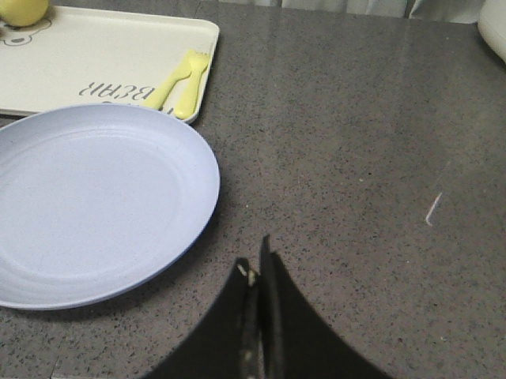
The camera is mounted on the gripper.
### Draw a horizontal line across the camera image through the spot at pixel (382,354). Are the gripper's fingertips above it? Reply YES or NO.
YES

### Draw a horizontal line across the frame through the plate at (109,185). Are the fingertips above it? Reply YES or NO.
NO

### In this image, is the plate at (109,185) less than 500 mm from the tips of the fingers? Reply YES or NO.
YES

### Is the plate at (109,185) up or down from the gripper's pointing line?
down

